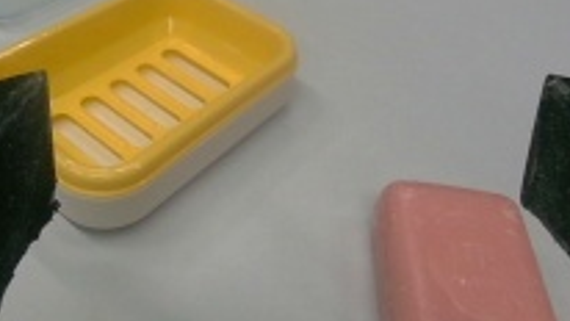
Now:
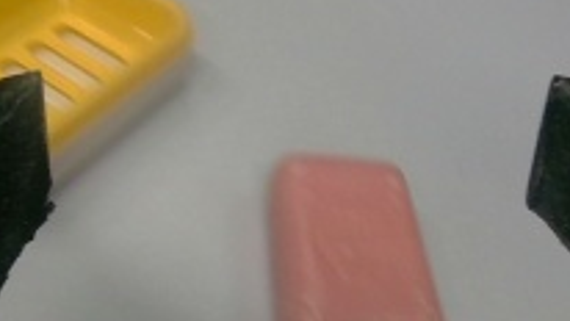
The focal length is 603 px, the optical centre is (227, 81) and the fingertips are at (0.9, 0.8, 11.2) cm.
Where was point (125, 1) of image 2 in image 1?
[230, 26]
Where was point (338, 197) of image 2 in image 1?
[451, 226]
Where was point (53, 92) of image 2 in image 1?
[162, 113]
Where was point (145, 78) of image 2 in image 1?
[247, 100]
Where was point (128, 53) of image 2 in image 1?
[232, 77]
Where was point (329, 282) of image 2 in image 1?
[443, 311]
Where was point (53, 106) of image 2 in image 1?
[161, 125]
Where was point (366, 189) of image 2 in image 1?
[480, 219]
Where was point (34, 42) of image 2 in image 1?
[143, 65]
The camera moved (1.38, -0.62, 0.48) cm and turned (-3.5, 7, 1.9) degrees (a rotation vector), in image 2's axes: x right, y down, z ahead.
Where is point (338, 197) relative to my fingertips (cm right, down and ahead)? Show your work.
In image 1: (451, 226)
Lens distortion: small
Without the rotation = (451, 226) rotated by (3.5, -7, -1.9) degrees = (372, 177)
Parallax in x = 372 − 338 = 34 px
Pixels from centre = 372 − 227 = 145 px
Depth = (focal length × move right − pixels from centre × move ahead) / parallax = (603 × 1.38 − 145 × 0.48) / 34 = (832.14 − 69.6) / 34 = 762.54 / 34 = 22.4 cm
Right of the camera = (x − centre x) × depth / focal length = (338 − 227) × 22.4 / 603 = 4.1 cm
Down from the camera = (y − centre y) × depth / focal length = (197 − 81) × 22.4 / 603 = 4.3 cm
Offset = (right, down, depth) − fingertips = (4.1, 4.3, 22.4) − (0.9, 0.8, 11.2) = (3.2, 3.5, 11.2) cm
Between the fingers? no
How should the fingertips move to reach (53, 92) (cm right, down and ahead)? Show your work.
In image 1: (162, 113)
Lens distortion: small
Without the rotation = (162, 113) rotated by (3.5, -7, -1.9) degrees = (87, 80)
Parallax in x = 87 − 53 = 34 px
Pixels from centre = 87 − 227 = -140 px
Depth = (focal length × move right − pixels from centre × move ahead) / parallax = (603 × 1.38 − (-140) × 0.48) / 34 = (832.14 − (-67.2)) / 34 = 899.34 / 34 = 26.5 cm
Right of the camera = (x − centre x) × depth / focal length = (53 − 227) × 26.5 / 603 = -7.6 cm
Down from the camera = (y − centre y) × depth / focal length = (92 − 81) × 26.5 / 603 = 0.5 cm
Offset = (right, down, depth) − fingertips = (-7.6, 0.5, 26.5) − (0.9, 0.8, 11.2) = (-8.5, -0.3, 15.3) cm
Between the fingers? no
